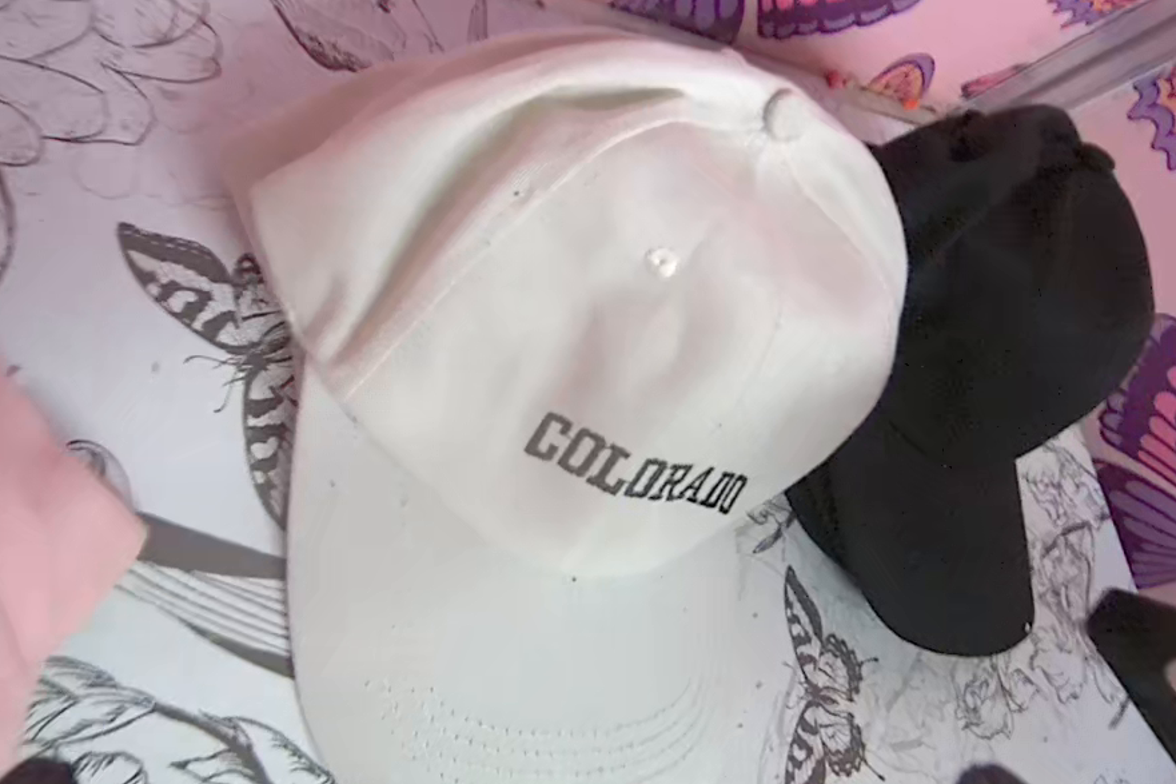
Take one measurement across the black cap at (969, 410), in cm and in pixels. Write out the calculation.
Real span: about 21.8 cm
Edges: (910, 640), (1047, 107)
Apparent span = sqrt((1047 - 910)^2 + (640 - 107)^2) = 550 px
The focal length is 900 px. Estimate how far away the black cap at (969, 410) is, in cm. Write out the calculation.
Depth = focal length * real span / apparent span = 900 * 21.8 / 550 = 35.7 cm
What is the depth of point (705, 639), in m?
0.333
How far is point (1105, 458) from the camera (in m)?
0.653
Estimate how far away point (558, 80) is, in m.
0.242
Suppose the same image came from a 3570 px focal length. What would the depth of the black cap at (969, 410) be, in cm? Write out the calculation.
Depth = focal length * real span / apparent span = 3570 * 21.8 / 550 = 141.5 cm
